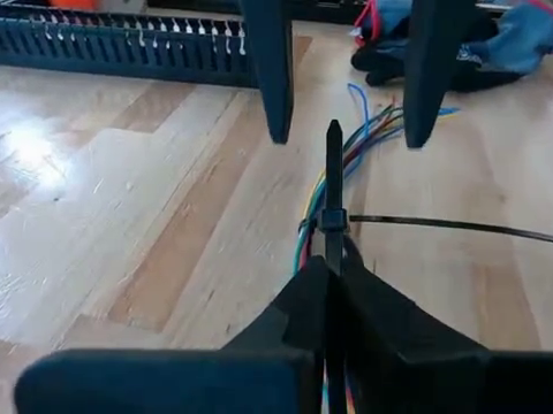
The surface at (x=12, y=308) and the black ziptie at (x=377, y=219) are 207 mm apart.
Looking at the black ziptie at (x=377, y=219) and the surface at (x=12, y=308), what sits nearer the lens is the surface at (x=12, y=308).
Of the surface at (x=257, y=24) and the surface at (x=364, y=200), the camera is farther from the surface at (x=364, y=200).
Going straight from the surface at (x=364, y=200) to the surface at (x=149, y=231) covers 139 mm.
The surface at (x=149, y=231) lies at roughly 229 mm from the camera.
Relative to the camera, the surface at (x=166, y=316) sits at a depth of 186 mm.
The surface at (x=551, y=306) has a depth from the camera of 187 mm.
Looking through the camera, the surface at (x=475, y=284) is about 198 mm away.
